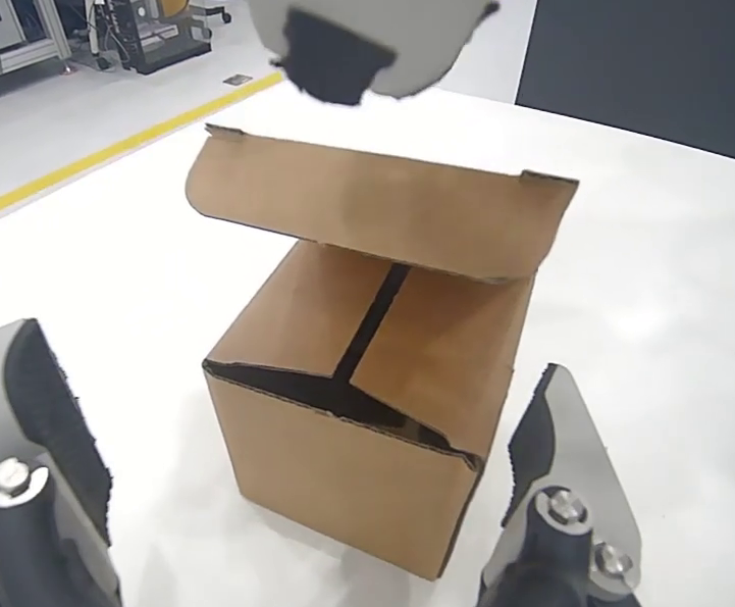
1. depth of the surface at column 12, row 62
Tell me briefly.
Approximately 97.9 inches.
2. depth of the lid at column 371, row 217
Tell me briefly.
Approximately 4.4 inches.
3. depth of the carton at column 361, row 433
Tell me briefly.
Approximately 4.9 inches.
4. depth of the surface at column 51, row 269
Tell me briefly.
Approximately 11.8 inches.
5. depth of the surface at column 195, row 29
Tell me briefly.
Approximately 115.0 inches.
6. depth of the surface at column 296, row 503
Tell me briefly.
Approximately 6.6 inches.
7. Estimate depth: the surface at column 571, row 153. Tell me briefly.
Close to 16.1 inches.
